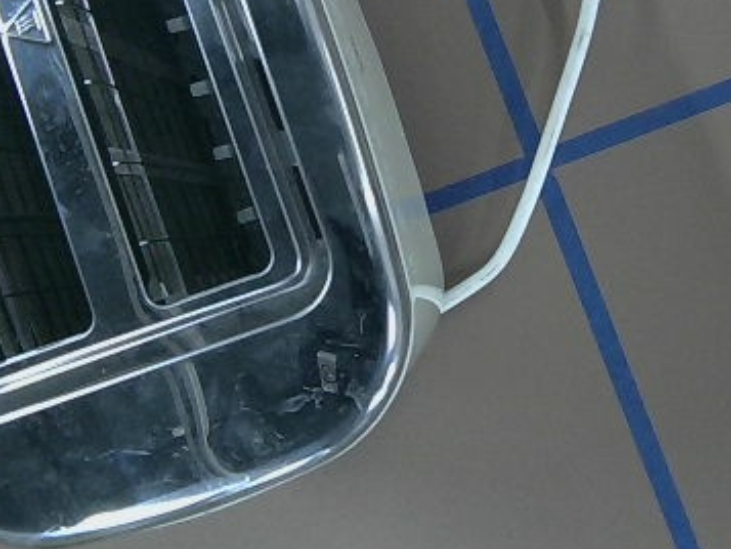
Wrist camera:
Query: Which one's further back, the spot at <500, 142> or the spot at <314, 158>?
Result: spot at <500, 142>
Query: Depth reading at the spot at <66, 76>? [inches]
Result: 10.4
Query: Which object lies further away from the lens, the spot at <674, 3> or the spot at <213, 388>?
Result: spot at <674, 3>
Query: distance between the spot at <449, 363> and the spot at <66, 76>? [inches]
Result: 9.1
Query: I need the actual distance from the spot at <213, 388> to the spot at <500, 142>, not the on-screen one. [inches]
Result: 8.4
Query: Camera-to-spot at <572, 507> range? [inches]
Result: 17.0
